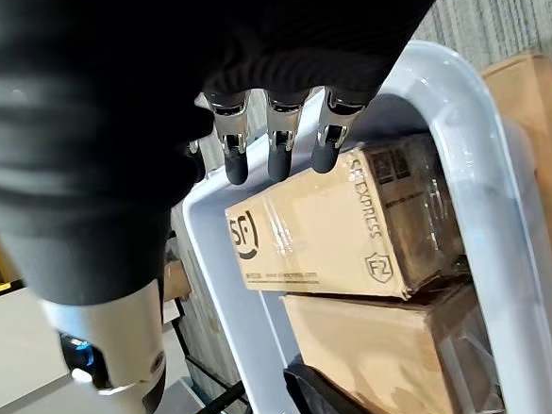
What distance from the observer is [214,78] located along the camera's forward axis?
0.242 feet

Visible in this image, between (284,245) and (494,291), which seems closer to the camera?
(494,291)

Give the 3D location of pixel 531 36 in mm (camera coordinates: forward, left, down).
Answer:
(443, -357, -238)

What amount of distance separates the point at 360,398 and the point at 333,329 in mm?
87

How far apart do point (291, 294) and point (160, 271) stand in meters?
0.351

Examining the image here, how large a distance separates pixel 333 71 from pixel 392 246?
19.1 centimetres

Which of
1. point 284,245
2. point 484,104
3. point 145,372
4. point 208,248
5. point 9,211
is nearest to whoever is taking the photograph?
point 9,211

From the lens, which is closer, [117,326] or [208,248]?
[117,326]

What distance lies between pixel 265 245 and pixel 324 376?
0.646 ft

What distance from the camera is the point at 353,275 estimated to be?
27.5cm

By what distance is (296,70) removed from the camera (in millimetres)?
78

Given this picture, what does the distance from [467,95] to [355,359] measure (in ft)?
0.958

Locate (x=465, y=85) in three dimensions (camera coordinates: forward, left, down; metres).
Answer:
(0.156, -0.093, -0.059)

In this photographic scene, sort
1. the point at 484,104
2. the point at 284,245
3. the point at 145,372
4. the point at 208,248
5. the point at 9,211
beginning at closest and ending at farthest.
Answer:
the point at 9,211 → the point at 145,372 → the point at 484,104 → the point at 284,245 → the point at 208,248

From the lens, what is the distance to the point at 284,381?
18.81 inches

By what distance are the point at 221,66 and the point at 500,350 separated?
0.204 meters

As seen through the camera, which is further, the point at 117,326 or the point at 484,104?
the point at 484,104

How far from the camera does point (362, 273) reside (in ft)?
0.875

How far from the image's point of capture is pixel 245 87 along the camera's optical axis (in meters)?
0.084

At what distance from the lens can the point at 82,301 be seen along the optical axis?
0.185ft

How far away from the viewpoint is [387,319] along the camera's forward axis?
289mm

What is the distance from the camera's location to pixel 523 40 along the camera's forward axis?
17.78 inches

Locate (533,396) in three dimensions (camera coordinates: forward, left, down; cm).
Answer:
(16.6, -14.6, 10.7)
